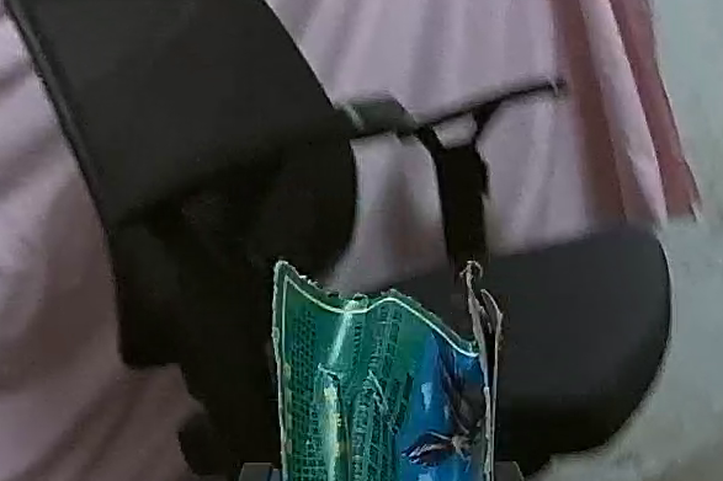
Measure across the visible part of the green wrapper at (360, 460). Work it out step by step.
Real span ~ 3.1 cm
Opposite edges: (280, 460), (493, 460)
Span in the image = 493 - 280 = 213 px
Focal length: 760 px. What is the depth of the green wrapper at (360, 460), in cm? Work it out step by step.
Distance from the camera = focal length * real span / span in the image = 760 * 3.1 / 213 = 11.1 cm
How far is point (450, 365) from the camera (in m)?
0.112
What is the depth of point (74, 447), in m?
1.031
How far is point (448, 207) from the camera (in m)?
0.992
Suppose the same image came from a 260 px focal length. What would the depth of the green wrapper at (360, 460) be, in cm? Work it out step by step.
Distance from the camera = focal length * real span / span in the image = 260 * 3.1 / 213 = 3.8 cm
